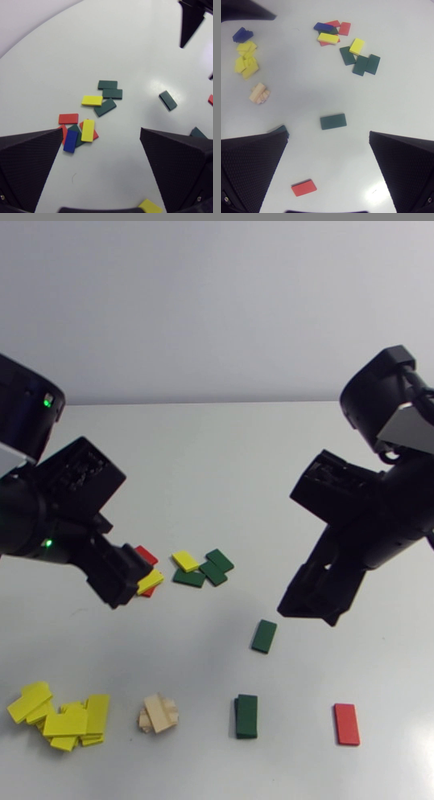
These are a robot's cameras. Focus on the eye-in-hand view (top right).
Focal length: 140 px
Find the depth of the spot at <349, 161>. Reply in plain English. The spot at <349, 161> is at a depth of 21.2 cm.
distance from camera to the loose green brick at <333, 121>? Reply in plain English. Along the camera's viewing axis, the loose green brick at <333, 121> is 22.6 cm out.
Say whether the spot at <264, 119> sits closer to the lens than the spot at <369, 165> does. No
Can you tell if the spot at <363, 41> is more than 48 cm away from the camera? No
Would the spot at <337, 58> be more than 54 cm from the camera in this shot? No
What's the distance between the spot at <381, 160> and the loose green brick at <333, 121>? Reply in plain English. Measured point to point, the spot at <381, 160> and the loose green brick at <333, 121> are 14.1 cm apart.
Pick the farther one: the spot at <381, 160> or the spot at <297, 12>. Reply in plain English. Between the spot at <381, 160> and the spot at <297, 12>, the one lying at greater depth is the spot at <297, 12>.
